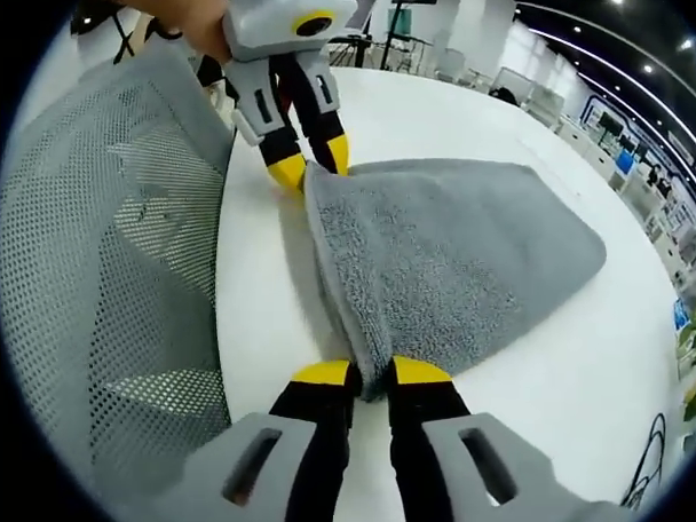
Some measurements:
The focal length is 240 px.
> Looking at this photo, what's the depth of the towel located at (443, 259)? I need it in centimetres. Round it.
About 16 cm
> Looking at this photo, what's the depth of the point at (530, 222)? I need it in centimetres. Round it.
About 20 cm
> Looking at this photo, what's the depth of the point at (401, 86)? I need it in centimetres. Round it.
About 51 cm
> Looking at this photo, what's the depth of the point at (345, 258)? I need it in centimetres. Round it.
About 15 cm
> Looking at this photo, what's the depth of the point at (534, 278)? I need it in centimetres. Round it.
About 16 cm
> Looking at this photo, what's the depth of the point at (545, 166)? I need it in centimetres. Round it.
About 35 cm
